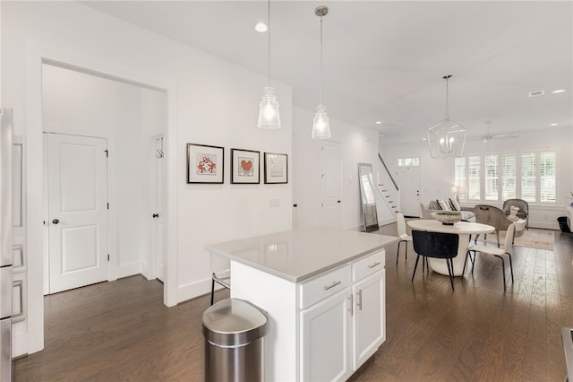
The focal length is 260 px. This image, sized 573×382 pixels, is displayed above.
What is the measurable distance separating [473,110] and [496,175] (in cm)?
410

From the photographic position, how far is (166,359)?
6.82 feet

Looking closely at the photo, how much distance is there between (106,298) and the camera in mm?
3162

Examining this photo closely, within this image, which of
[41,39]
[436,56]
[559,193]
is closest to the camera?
[41,39]

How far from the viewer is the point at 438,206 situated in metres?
6.61

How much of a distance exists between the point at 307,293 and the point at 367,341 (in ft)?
2.76

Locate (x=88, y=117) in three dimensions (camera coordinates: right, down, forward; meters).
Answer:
(-2.67, -0.98, 3.53)

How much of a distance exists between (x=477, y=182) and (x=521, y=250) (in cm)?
433

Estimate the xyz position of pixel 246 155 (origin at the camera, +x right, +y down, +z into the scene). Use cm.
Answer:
(-55, -49, 364)

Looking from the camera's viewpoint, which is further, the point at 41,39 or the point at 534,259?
the point at 534,259

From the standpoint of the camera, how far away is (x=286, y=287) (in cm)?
148

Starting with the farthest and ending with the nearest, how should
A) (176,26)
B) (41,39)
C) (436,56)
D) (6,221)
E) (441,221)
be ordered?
1. (441,221)
2. (436,56)
3. (176,26)
4. (41,39)
5. (6,221)

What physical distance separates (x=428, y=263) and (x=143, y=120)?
16.3ft

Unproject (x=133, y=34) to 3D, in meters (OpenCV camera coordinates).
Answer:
(-1.55, -1.59, 2.67)

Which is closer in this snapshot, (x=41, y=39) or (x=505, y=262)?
(x=41, y=39)

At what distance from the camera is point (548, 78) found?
3.96 m

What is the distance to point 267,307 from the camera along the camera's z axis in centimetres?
161

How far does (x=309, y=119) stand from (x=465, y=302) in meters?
4.37

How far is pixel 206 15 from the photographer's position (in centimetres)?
253

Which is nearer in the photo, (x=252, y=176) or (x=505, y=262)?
(x=252, y=176)

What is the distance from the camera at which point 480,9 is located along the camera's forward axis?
2.39 metres

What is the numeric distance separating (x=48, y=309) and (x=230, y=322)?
274cm

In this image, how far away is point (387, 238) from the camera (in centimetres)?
227
